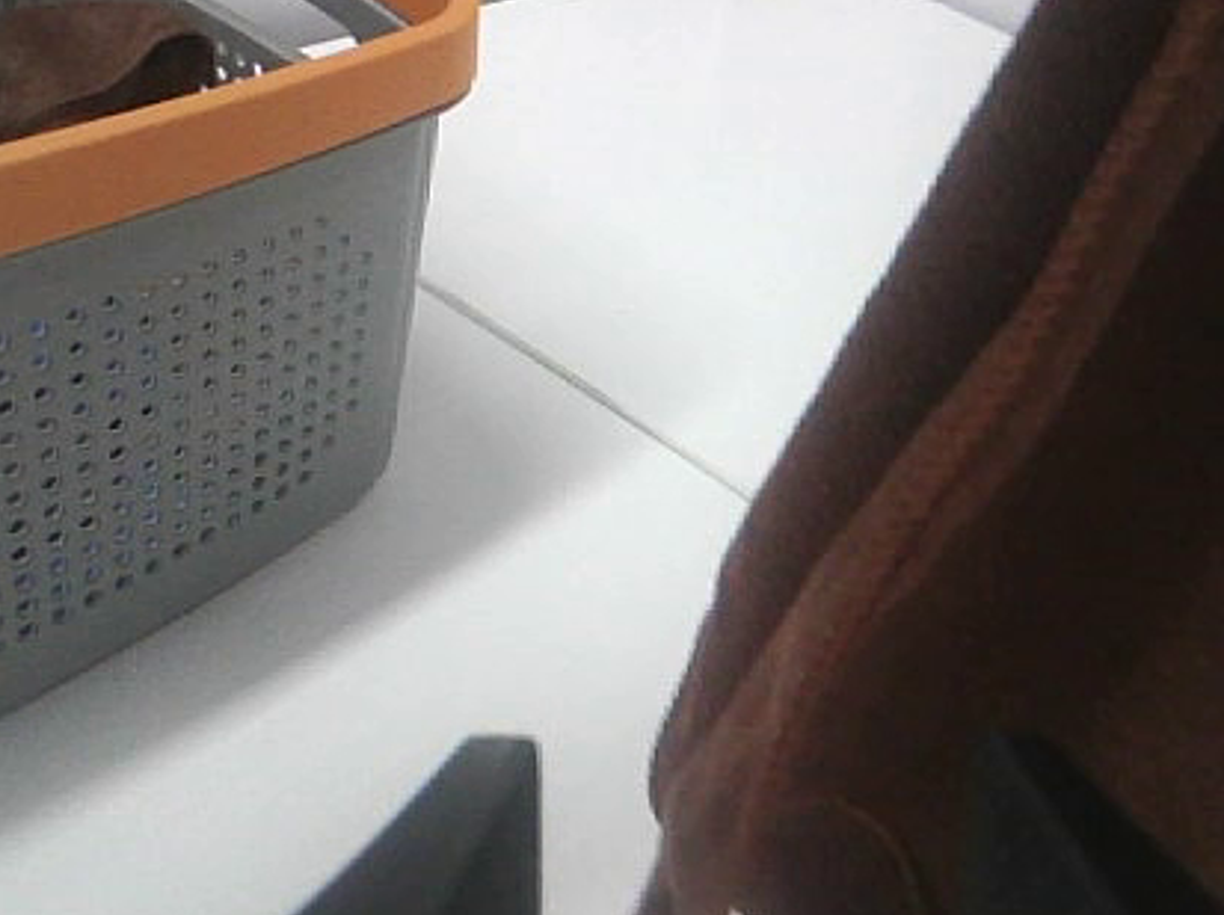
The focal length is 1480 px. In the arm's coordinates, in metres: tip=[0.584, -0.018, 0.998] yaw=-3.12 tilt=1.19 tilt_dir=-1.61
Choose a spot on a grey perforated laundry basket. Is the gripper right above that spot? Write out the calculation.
Grey perforated laundry basket: at (105, 344)
Where the gripper would land: below the picture
Error right in the picture ≈ -0.141 m
Error up in the picture ≈ 0.246 m
Picture right, in the arm's axes = (cos(yaw), sin(yaw)) = (cos(-3.12), sin(-3.12)) = (-1.000, -0.022)
Picture up, in the arm's axes = (-sin(yaw), cos(yaw)) = (0.022, -1.000)
Move = error right × picture right + error up × picture up = -0.141 × (-1.000, -0.022) + 0.246 × (0.022, -1.000) = (0.146, -0.243) m
Goal = tip + move = (0.584, -0.018) + (0.146, -0.243) = (0.730, -0.261) m
Length of the move = √(0.146² + (-0.243)²) = 0.283 m
Lined up (within 0.02 m)? 0.283 ≥ 0.02, so no
